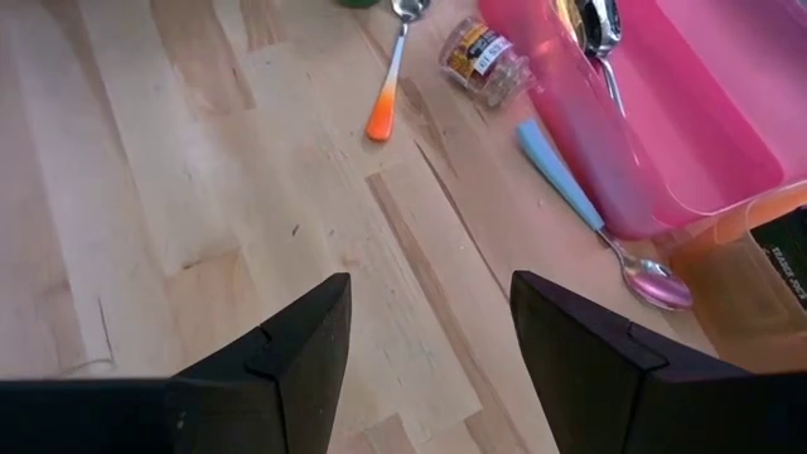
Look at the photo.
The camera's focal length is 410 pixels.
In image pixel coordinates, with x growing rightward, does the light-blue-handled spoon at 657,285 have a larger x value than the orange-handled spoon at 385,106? yes
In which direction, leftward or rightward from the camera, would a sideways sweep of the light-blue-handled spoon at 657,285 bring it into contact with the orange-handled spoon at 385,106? leftward
